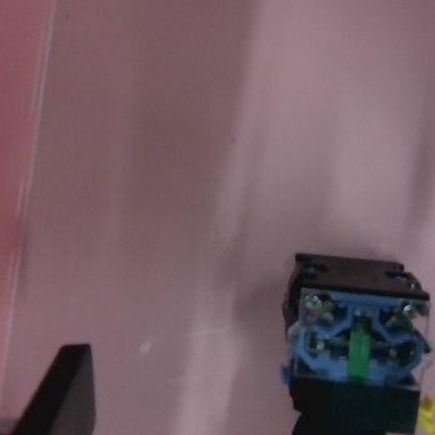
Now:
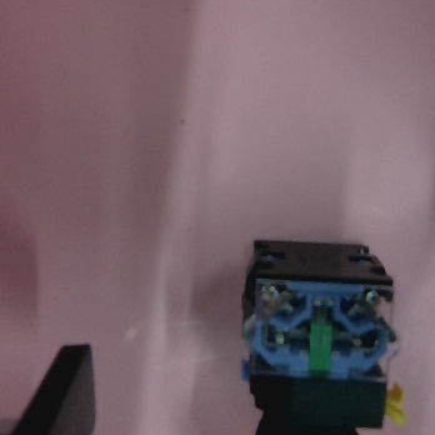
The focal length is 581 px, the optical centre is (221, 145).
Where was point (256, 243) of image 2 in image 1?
[298, 256]
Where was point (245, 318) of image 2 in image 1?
[288, 324]
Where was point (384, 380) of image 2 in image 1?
[417, 389]
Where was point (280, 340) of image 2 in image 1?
[321, 347]
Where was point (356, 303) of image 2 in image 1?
[394, 315]
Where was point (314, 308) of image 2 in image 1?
[354, 318]
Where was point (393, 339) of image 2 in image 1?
[427, 350]
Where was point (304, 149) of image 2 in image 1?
[346, 170]
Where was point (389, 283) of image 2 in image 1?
[425, 298]
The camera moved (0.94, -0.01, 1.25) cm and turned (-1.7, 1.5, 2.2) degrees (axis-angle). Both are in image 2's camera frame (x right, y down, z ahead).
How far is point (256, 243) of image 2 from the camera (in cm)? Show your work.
Match in image 1: (298, 256)
Lens distortion: small
With the camera's turn undone = (298, 256) rotated by (1.7, -1.5, -2.2) degrees = (286, 235)
Shift in x = 286 − 256 = 30 px
Pixels from centre = 286 − 221 = 65 px
Depth = (focal length × move right − pixels from centre × move ahead) / shift = (581 × 0.94 − 65 × 1.25) / 30 = (546.14 − 81.25) / 30 = 464.89 / 30 = 15.5 cm
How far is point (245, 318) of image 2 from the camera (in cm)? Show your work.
Match in image 1: (288, 324)
Lens distortion: small
With the camera's turn undone = (288, 324) rotated by (1.7, -1.5, -2.2) degrees = (279, 302)
Shift in x = 279 − 245 = 34 px
Pixels from centre = 279 − 221 = 58 px
Depth = (focal length × move right − pixels from centre × move ahead) / shift = (581 × 0.94 − 58 × 1.25) / 34 = (546.14 − 72.5) / 34 = 473.64 / 34 = 13.9 cm
